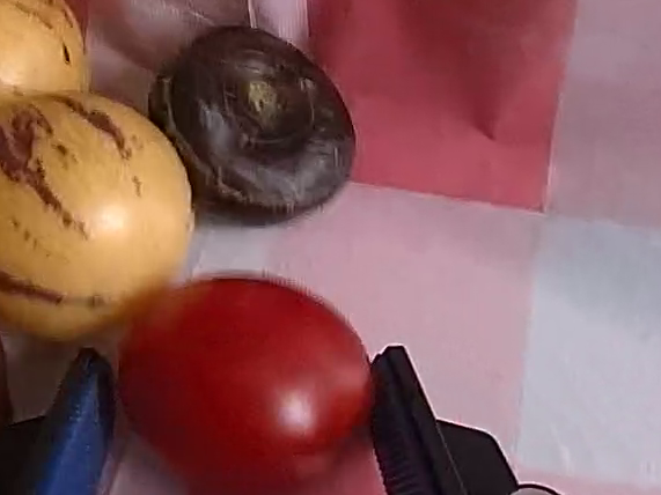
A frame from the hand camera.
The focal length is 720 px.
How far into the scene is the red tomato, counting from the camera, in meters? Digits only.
0.098
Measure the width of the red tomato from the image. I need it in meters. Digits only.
0.039
